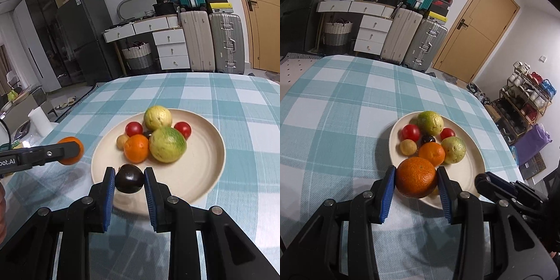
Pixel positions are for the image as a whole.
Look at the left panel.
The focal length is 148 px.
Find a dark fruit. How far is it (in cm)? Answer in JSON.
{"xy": [129, 178], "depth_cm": 12.1}
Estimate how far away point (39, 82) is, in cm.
323.6
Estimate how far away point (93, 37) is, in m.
1.81
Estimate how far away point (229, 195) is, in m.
0.15
